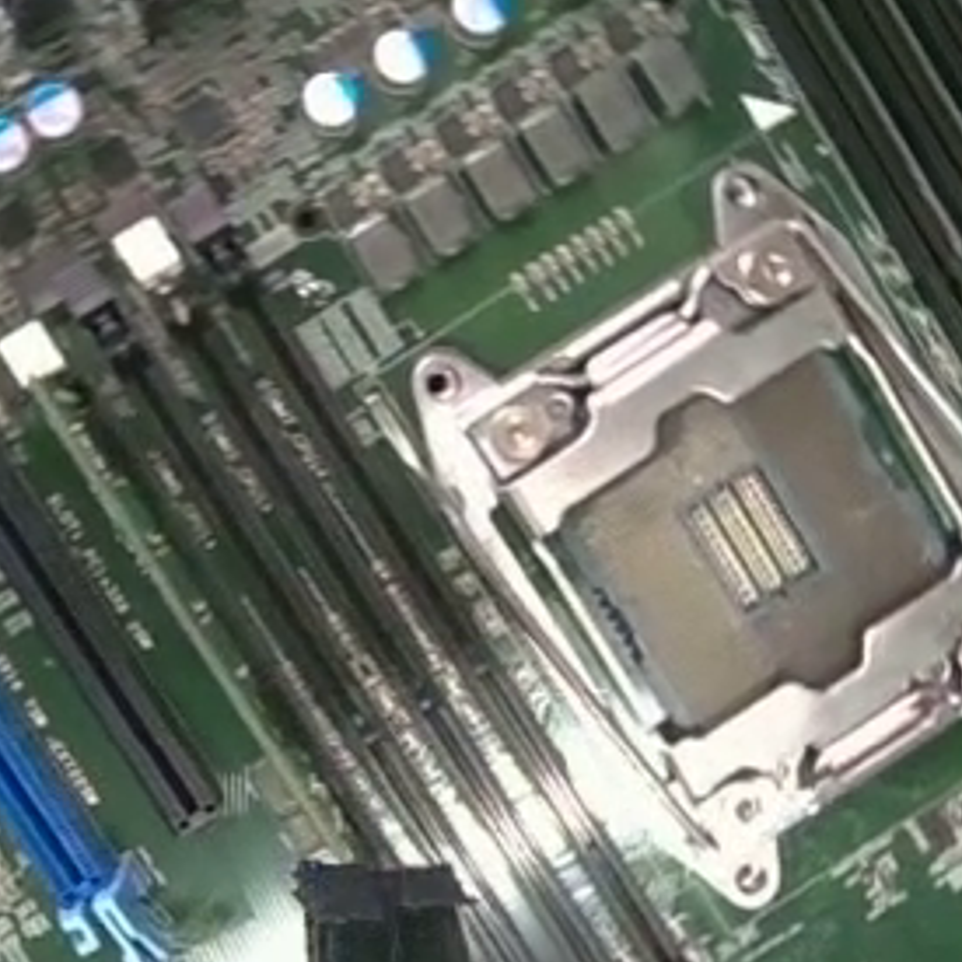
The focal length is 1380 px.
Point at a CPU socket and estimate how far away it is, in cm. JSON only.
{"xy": [753, 533], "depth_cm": 21.9}
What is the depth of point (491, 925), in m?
0.220
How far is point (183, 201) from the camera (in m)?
0.196
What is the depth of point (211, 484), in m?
0.212
